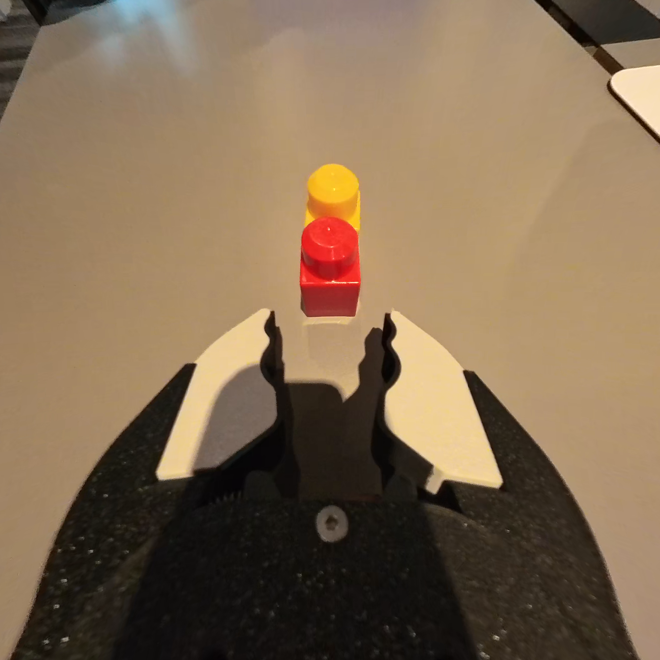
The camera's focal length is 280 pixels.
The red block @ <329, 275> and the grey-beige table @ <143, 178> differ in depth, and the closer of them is the red block.
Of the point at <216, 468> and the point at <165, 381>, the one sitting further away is the point at <165, 381>.
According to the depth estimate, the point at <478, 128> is 24.6 cm from the camera.
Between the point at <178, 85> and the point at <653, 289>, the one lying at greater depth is the point at <178, 85>.
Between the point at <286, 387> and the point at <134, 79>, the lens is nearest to the point at <286, 387>.
